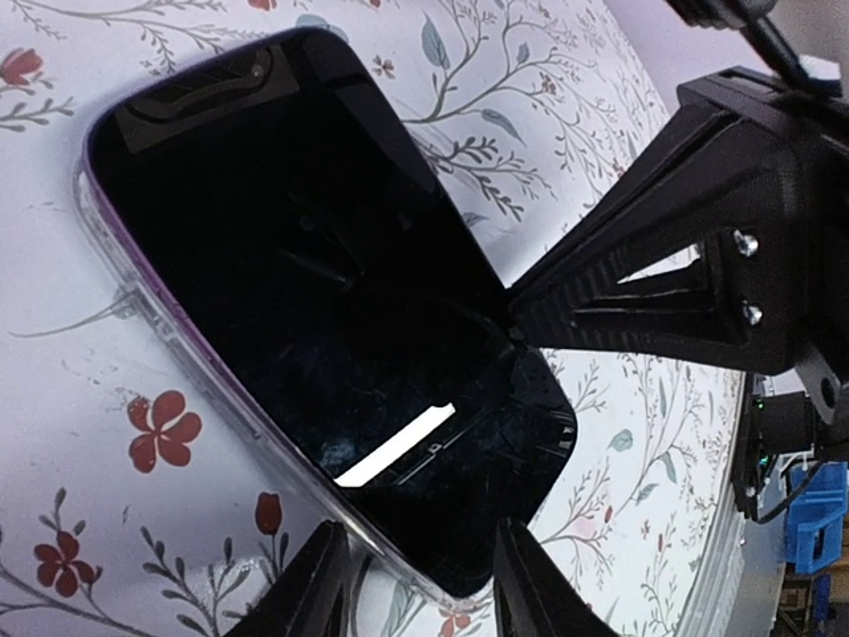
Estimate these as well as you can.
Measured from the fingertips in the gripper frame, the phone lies 1 in left, 2 in up and 1 in forward.
